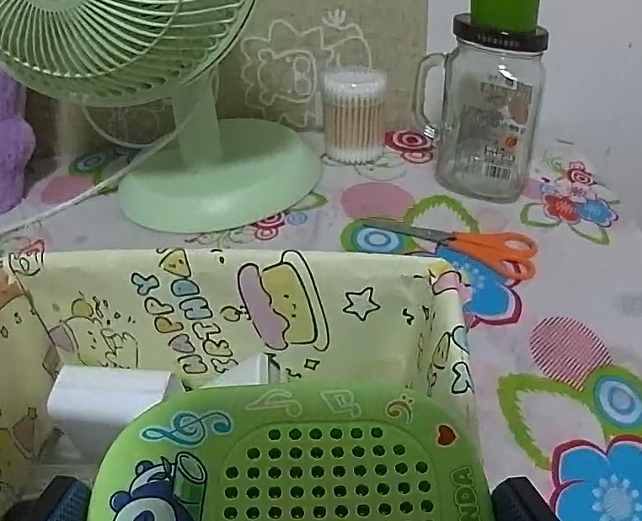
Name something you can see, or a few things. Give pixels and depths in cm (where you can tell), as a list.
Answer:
- glass jar [494,125]
- box [211,303]: 20.6 cm

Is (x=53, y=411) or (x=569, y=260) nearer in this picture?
(x=53, y=411)

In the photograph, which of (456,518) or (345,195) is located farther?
(345,195)

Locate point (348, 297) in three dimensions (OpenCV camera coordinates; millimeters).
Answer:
(10, 14, 198)

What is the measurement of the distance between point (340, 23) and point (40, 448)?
17.16 inches

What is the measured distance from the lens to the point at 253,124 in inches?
18.81

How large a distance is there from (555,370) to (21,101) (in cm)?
50.2

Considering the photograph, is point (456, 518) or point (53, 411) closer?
point (456, 518)

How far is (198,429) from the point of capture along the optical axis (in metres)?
0.113

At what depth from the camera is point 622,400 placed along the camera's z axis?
251 mm

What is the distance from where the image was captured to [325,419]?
117mm

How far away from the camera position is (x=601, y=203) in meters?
0.414

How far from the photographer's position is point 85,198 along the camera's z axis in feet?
1.446

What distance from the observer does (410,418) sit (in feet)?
0.387

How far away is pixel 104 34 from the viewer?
257mm

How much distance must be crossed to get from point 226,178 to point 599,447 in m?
0.322

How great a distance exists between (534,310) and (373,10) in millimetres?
319

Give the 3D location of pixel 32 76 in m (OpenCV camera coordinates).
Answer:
(-0.185, -0.129, 0.289)
